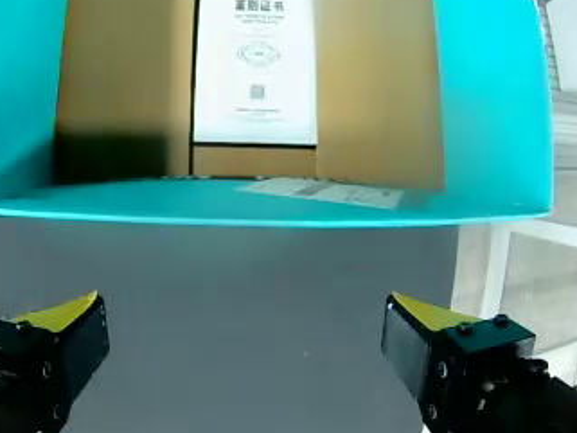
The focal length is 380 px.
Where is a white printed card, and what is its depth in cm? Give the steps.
Pixel: (257, 63)
Edges: (195, 63), (315, 63)
Size in the image = 315 - 195 = 120 px
Real size ≈ 11.4 cm
Depth = focal length · real size / size in the image = 380 · 11.4 / 120 = 36.1 cm
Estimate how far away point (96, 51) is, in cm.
34.3
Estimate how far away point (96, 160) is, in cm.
34.3
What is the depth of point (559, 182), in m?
1.024
